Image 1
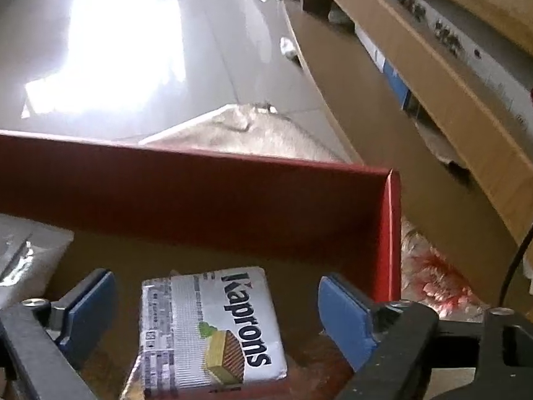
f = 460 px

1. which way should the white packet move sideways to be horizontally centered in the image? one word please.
right
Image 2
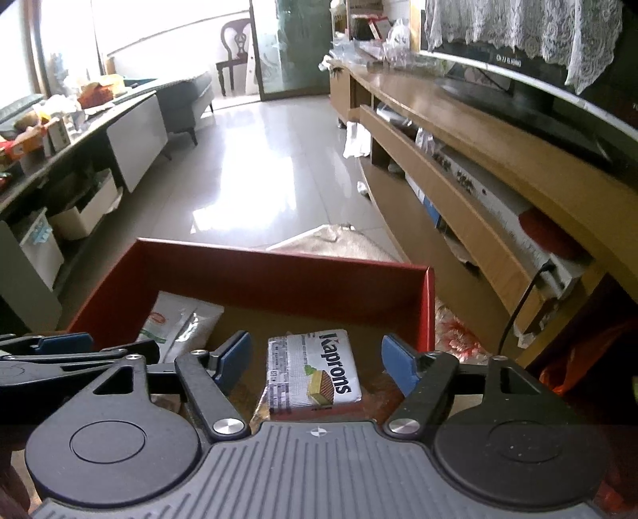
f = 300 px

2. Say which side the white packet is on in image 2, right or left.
left
